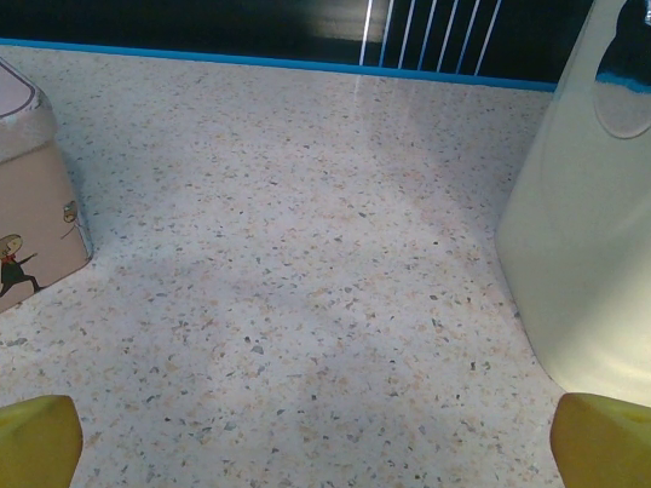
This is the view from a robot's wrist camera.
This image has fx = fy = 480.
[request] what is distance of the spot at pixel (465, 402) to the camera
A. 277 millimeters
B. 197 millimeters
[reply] B
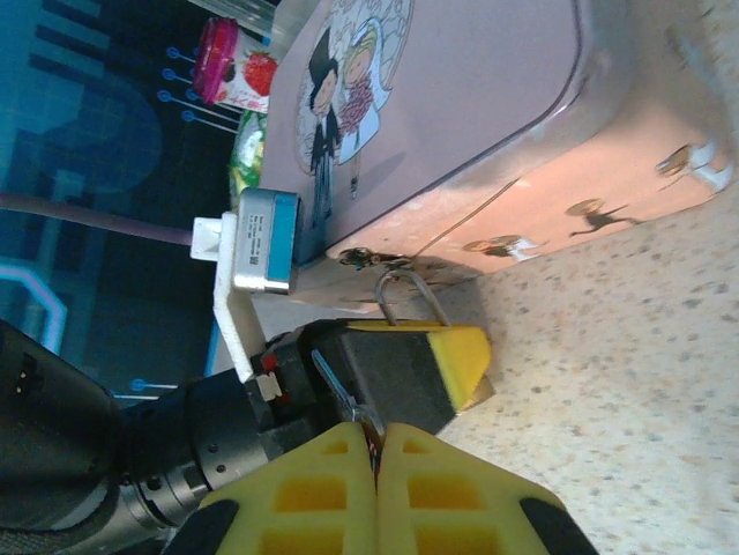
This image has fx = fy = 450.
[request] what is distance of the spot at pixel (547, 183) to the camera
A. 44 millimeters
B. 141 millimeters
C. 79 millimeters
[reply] B
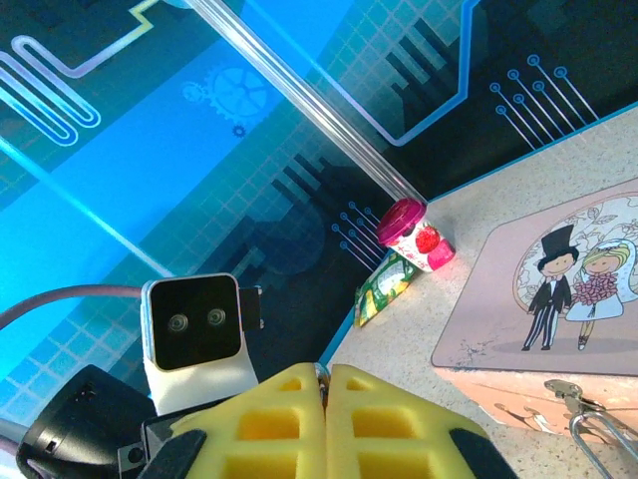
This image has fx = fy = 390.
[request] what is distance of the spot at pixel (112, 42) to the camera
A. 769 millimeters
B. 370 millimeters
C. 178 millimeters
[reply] A
